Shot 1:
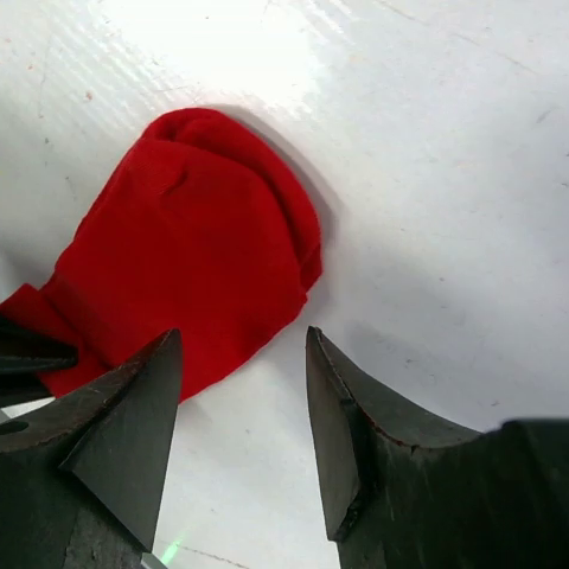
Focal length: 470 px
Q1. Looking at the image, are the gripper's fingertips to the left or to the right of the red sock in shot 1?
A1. Right

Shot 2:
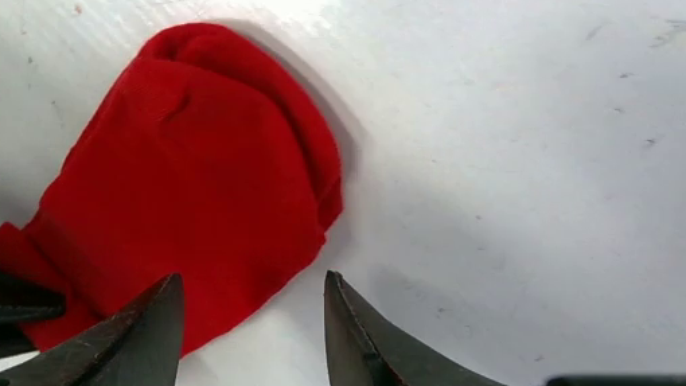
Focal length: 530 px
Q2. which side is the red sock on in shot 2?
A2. Left

